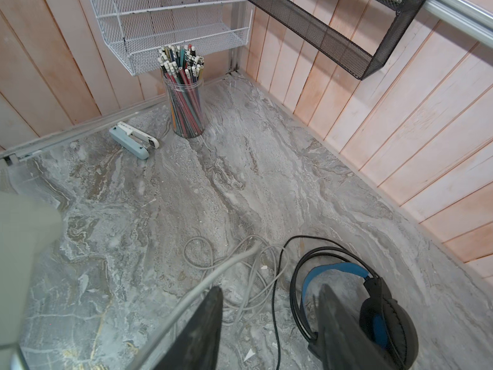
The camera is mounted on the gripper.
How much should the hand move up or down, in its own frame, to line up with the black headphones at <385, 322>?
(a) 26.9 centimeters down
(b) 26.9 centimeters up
a
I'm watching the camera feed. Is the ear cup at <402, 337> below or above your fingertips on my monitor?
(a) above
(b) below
b
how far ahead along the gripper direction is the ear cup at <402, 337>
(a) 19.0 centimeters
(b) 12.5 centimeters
b
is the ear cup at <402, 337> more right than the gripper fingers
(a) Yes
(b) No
a
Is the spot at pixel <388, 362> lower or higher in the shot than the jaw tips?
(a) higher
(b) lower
b
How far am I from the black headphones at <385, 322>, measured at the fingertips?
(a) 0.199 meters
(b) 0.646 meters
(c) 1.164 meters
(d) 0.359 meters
d
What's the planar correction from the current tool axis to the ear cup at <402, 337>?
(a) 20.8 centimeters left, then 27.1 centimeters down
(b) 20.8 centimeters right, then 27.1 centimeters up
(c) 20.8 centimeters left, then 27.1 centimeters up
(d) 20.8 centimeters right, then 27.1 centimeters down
d
